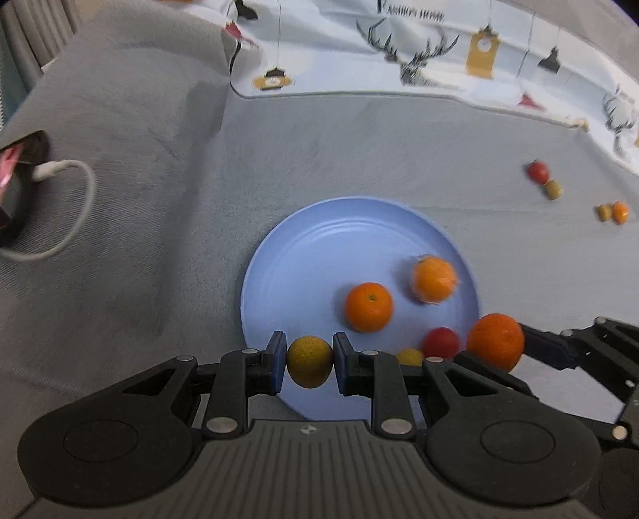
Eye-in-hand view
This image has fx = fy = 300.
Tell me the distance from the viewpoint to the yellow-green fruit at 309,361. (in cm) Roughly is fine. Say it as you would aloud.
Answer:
twelve centimetres
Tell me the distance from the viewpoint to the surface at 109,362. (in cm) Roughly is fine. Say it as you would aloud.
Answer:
fifteen centimetres
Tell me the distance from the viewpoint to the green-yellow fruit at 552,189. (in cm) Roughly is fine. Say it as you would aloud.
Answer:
thirty centimetres
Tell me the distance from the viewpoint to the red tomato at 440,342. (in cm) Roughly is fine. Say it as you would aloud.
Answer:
twenty-one centimetres
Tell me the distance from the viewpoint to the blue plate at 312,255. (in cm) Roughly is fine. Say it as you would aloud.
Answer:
twenty-five centimetres
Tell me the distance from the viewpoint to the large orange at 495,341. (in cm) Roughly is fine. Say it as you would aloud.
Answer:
fourteen centimetres
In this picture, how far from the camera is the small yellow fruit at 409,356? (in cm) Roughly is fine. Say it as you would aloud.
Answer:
twenty-one centimetres
